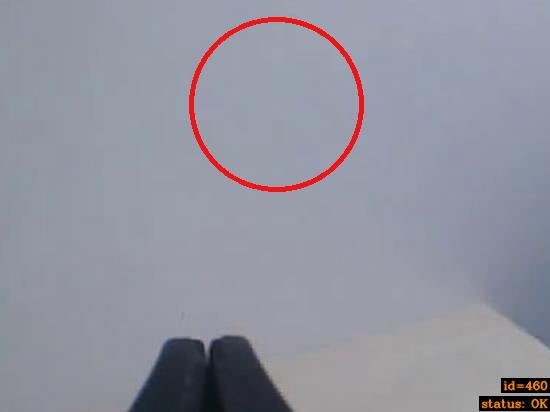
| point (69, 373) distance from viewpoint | 73.8 cm |
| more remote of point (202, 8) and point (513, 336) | point (513, 336) |
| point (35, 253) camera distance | 68.1 cm |
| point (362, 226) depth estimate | 77.2 cm |
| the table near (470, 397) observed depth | 71.0 cm |
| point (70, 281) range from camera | 70.2 cm |
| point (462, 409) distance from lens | 69.5 cm |
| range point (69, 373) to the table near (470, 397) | 38.7 cm |
